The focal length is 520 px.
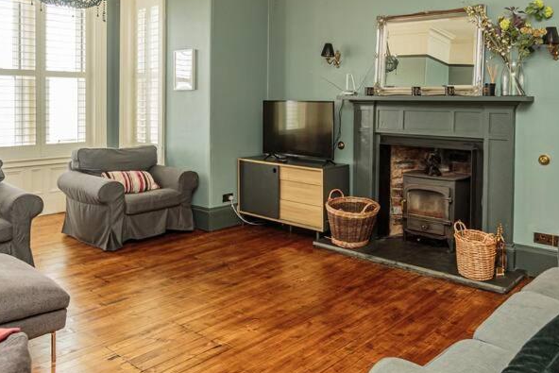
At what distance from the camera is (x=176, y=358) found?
2.95 m

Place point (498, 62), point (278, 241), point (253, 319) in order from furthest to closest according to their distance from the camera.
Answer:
1. point (278, 241)
2. point (498, 62)
3. point (253, 319)

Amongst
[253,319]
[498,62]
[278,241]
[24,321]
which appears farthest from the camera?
[278,241]

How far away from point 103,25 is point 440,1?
4.14 meters

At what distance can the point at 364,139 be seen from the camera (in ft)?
16.7

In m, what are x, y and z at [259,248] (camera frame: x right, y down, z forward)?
(-0.18, 0.57, 5.01)

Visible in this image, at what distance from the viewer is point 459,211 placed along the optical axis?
458 centimetres

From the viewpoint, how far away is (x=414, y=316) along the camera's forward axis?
341 centimetres

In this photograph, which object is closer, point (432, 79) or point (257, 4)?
point (432, 79)

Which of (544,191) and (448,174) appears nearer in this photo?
(544,191)

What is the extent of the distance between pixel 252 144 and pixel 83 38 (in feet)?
8.12

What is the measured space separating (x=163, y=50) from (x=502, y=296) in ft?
14.1

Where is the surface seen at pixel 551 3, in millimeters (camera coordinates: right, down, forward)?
(2097, -1405, 3787)

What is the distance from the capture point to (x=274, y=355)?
2.95 metres

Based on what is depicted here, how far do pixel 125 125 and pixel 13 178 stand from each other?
1337 mm

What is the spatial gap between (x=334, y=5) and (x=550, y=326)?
177 inches

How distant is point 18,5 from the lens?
19.0 feet

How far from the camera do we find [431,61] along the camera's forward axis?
177 inches

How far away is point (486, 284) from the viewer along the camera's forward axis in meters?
3.84

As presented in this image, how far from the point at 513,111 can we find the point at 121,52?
4658 millimetres

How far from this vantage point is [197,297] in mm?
3806

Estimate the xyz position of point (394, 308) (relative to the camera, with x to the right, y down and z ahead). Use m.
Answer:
(0.77, 0.80, 3.55)

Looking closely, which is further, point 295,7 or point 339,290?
point 295,7
